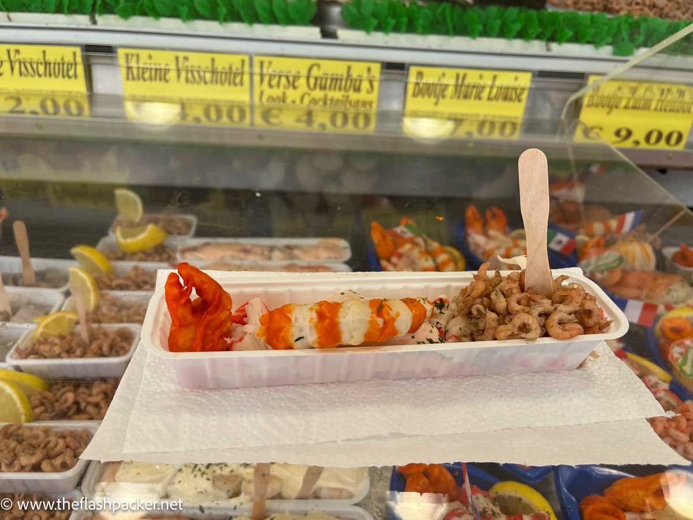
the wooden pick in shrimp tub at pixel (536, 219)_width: 1.1 cm
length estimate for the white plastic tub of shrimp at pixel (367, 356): 21.6 cm
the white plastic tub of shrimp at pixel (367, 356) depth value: 27.8 cm
